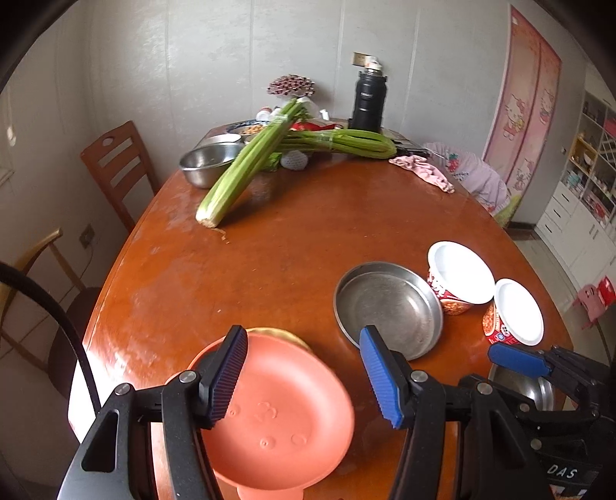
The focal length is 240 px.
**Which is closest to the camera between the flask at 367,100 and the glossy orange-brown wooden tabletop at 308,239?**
the glossy orange-brown wooden tabletop

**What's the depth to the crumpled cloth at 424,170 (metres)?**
roughly 0.553 metres

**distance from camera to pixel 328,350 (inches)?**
roughly 9.6 inches

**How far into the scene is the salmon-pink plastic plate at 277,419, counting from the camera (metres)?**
roughly 0.174 metres

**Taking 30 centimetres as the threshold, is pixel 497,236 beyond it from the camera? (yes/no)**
yes

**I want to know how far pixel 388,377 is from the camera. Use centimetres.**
roughly 7.8 centimetres

